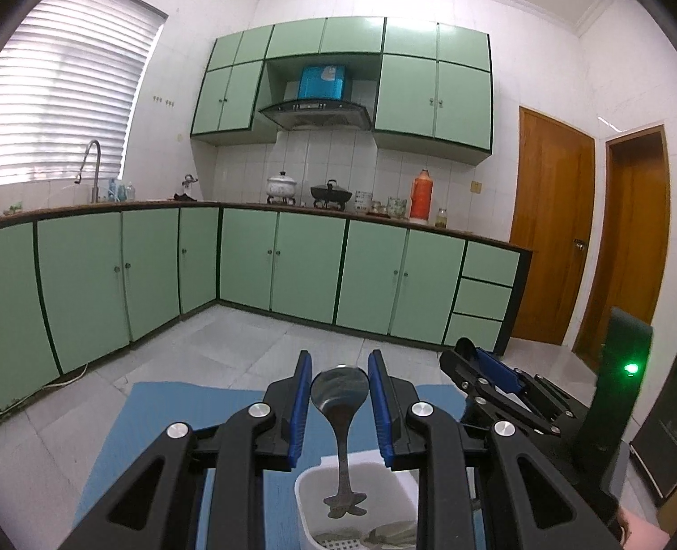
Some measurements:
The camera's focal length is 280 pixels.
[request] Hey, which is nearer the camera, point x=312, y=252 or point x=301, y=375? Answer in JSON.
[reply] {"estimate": "point x=301, y=375"}
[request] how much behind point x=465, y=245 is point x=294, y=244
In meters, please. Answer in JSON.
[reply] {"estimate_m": 0.25}
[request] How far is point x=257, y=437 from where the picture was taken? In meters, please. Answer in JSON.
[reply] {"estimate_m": 0.07}
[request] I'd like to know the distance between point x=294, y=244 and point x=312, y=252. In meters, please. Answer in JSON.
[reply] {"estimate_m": 0.13}
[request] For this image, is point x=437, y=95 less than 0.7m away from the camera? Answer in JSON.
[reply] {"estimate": false}
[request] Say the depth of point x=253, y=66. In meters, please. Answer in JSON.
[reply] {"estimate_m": 1.63}
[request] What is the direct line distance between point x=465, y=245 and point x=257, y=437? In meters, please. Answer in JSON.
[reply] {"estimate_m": 1.63}
